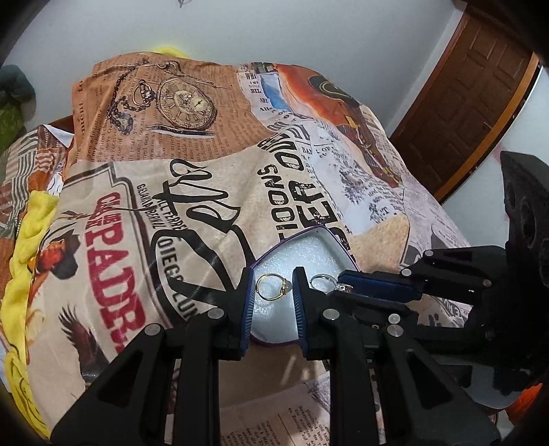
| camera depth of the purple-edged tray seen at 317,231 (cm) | 16.5 |
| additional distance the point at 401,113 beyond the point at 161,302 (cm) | 150.7 |
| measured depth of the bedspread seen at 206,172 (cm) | 26.3 |
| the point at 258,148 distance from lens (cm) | 29.9 |
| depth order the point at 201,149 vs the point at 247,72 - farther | point at 247,72 |
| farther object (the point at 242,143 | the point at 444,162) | point at 444,162 |
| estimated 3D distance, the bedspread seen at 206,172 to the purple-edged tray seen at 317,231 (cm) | 17.4 |
